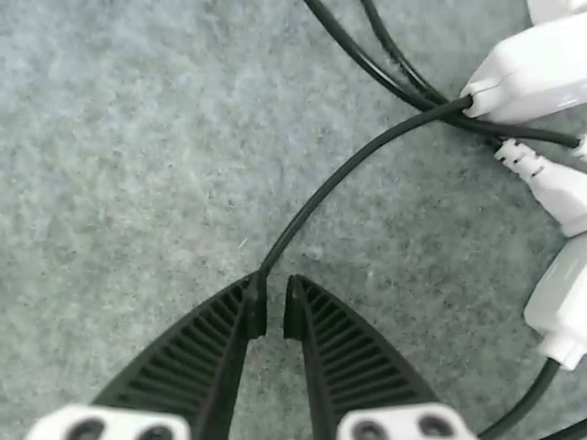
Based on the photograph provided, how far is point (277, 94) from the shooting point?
0.146 meters

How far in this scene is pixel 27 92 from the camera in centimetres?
14.2

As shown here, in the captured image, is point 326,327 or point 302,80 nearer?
point 326,327

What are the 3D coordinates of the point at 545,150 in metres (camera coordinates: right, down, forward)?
(0.091, -0.023, 0.149)

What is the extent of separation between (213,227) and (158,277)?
2.4cm

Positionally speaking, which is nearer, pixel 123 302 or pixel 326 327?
pixel 326 327

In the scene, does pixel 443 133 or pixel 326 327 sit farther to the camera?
pixel 443 133

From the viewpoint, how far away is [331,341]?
0.099m

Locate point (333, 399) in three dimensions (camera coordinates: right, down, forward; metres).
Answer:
(0.009, 0.036, 0.083)

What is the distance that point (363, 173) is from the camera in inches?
5.70

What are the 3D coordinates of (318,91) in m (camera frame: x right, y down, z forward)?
(0.010, -0.044, 0.147)

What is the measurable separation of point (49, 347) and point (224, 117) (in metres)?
0.095

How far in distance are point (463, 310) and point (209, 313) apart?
0.289 ft

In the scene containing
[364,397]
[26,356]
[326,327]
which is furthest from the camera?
[26,356]

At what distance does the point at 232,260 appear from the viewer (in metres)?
0.141

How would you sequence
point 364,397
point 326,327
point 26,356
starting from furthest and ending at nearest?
1. point 26,356
2. point 326,327
3. point 364,397

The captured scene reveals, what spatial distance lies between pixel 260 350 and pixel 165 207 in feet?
0.189

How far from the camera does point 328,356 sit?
9.5 cm

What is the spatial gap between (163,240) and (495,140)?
11.9 centimetres

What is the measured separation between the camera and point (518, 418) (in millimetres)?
133

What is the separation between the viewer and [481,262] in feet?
0.475

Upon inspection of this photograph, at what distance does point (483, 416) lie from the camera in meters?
0.141

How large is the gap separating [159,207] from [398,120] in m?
0.088
